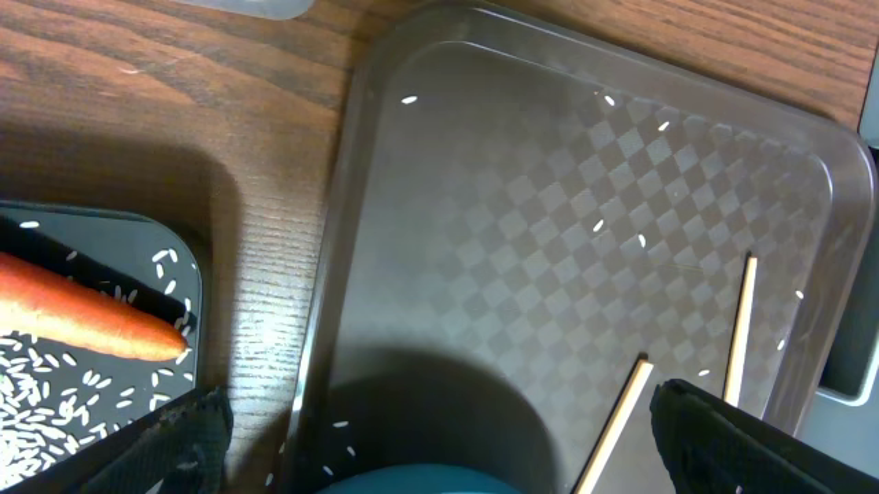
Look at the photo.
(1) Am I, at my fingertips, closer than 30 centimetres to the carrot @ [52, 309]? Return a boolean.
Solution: true
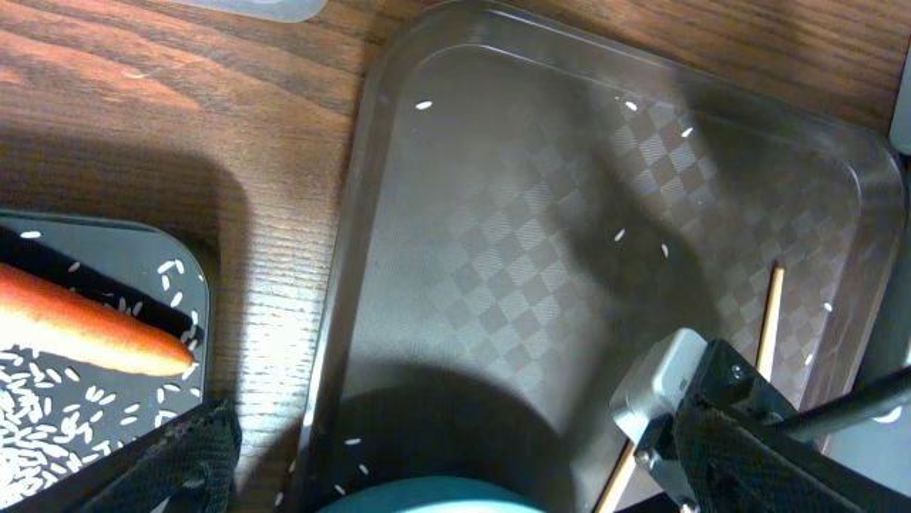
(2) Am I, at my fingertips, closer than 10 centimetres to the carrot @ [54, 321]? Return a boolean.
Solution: false
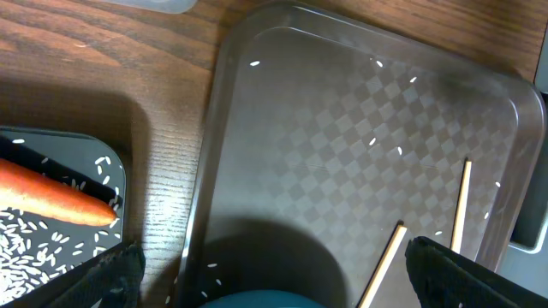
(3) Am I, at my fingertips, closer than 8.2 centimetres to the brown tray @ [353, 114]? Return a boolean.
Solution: false
